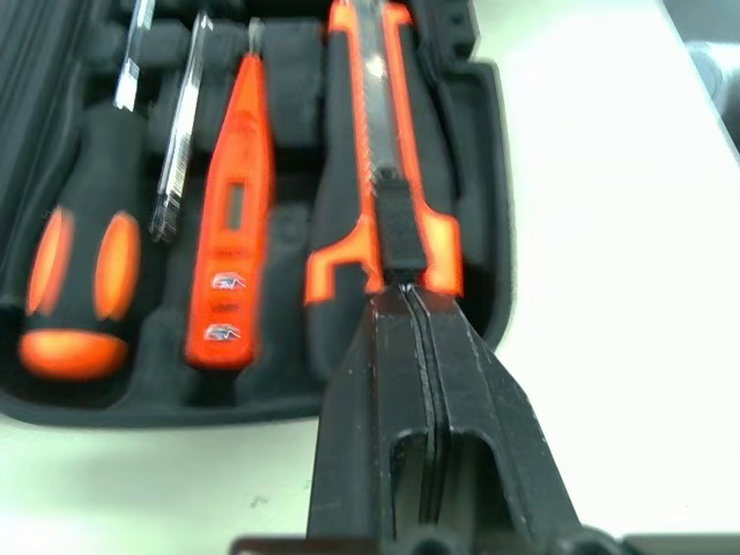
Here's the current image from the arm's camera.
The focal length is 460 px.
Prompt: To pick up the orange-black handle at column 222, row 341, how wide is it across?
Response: Maybe 18 mm.

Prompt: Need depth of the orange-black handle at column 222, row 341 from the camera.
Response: I'd estimate 116 mm.

